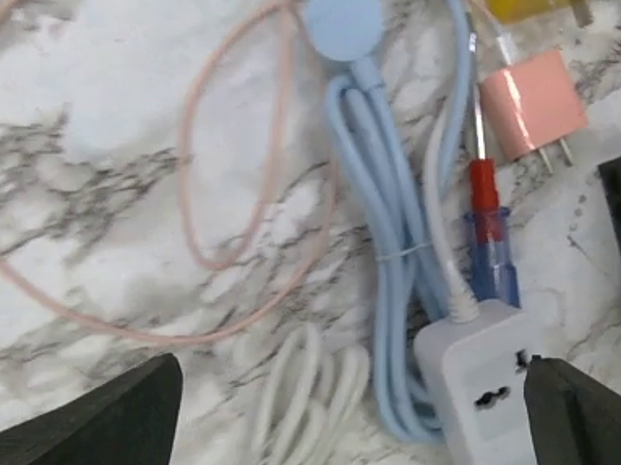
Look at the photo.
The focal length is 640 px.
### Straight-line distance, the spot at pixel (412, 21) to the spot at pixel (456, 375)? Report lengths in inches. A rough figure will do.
7

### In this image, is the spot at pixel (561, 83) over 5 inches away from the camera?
Yes

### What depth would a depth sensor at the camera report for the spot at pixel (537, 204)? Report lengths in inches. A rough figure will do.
13

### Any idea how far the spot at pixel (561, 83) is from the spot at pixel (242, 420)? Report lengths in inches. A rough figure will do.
9

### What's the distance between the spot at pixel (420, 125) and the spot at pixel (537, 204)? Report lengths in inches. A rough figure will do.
3

